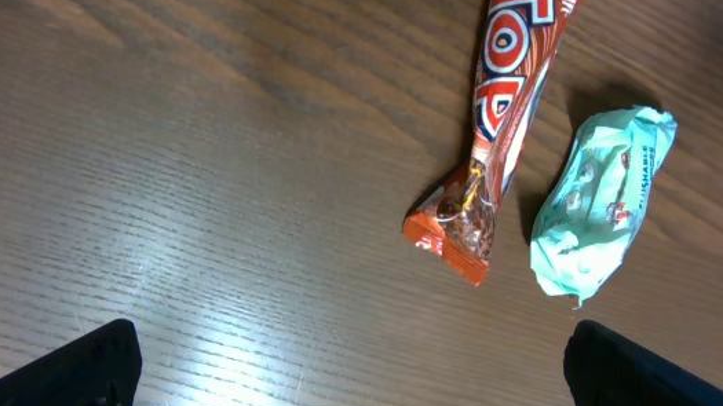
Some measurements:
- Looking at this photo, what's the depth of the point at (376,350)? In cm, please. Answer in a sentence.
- The depth is 27.6 centimetres.
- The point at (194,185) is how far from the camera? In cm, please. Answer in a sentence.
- That's 23.1 centimetres.
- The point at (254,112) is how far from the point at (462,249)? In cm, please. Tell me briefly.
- roughly 13.1 centimetres
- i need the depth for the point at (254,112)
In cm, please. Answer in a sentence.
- Its depth is about 22.8 centimetres.
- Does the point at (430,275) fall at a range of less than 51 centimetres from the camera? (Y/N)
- Y
